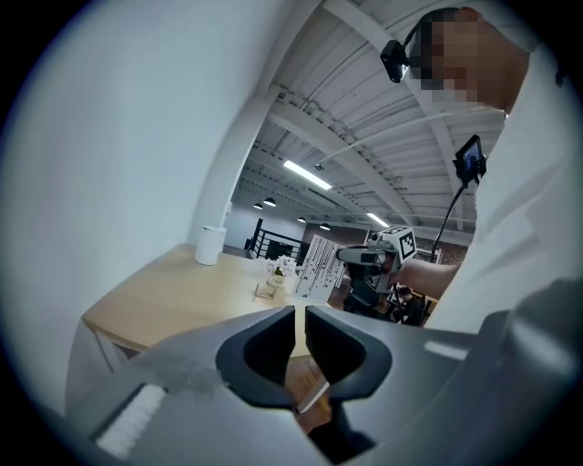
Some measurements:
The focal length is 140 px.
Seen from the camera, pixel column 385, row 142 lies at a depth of 1754 mm.
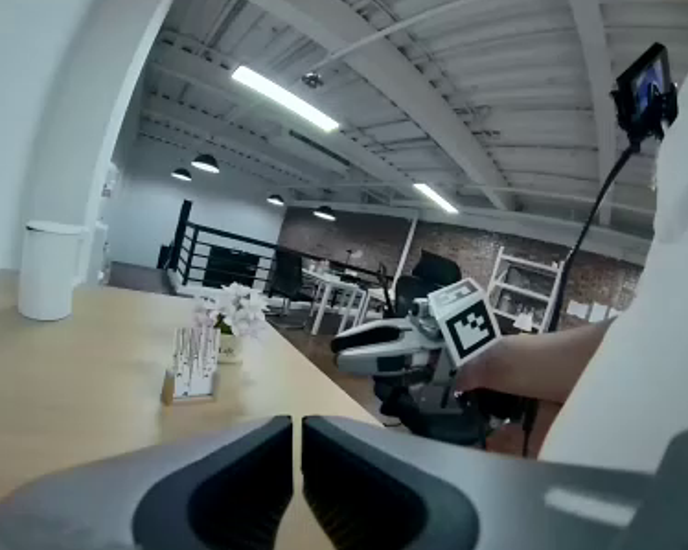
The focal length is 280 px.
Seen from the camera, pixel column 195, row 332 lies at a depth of 455 mm.
